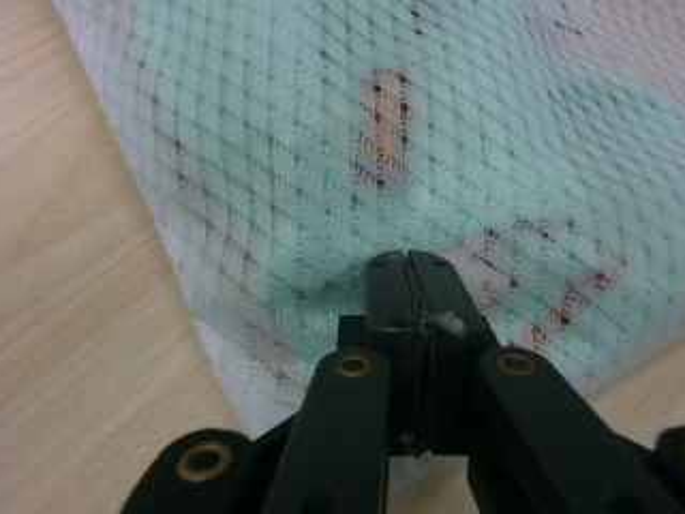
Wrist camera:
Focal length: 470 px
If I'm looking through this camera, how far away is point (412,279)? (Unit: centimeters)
The z-distance from the camera to point (412,279) is 9.3 centimeters.

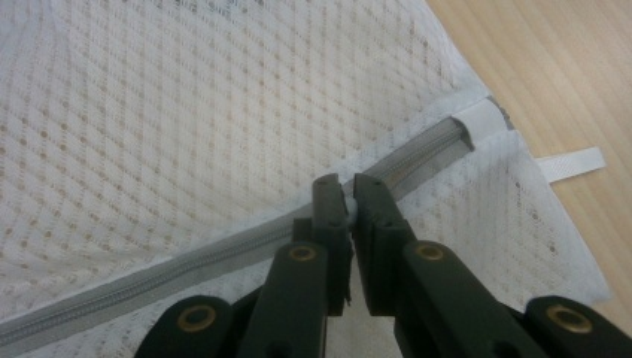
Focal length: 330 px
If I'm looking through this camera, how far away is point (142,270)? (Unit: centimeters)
The z-distance from the camera to point (142,270) is 9.9 centimeters.

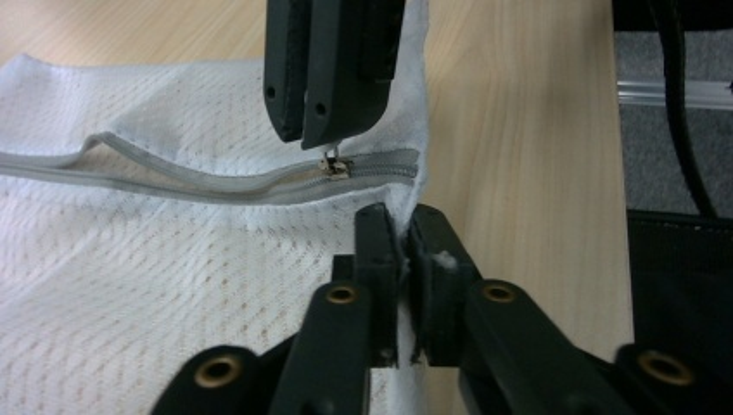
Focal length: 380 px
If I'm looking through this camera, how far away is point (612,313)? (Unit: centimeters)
The z-distance from the camera to point (612,313) is 11.5 centimeters.

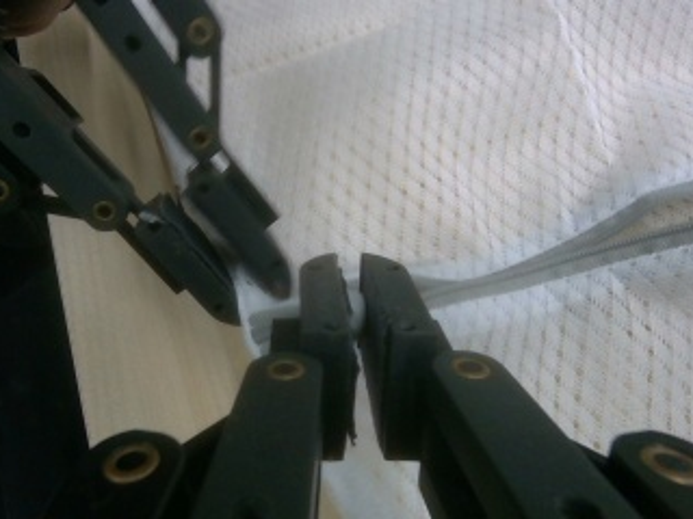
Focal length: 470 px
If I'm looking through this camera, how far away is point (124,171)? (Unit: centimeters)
The z-distance from the camera to point (124,171) is 17.0 centimeters.

